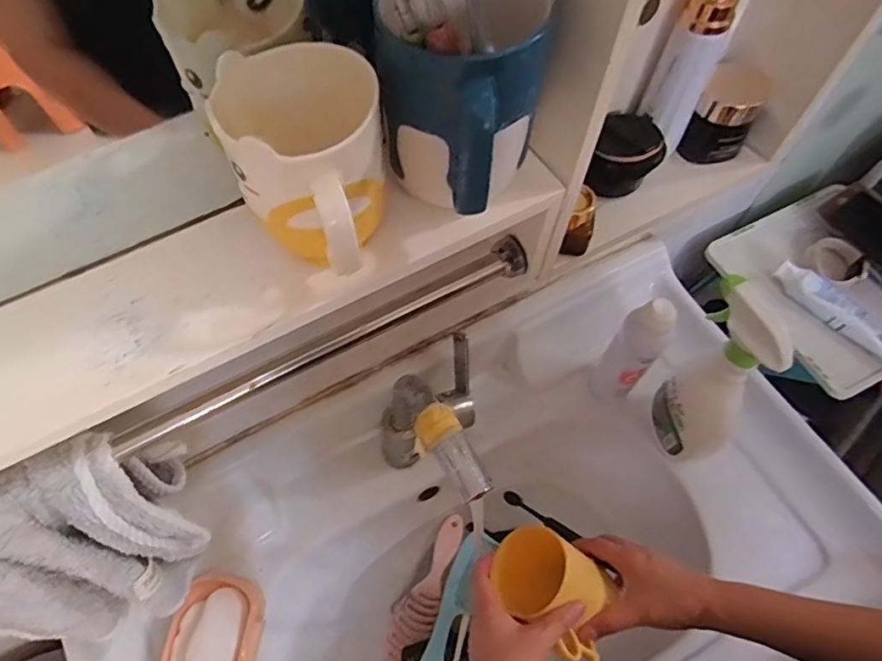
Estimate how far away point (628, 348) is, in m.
0.57
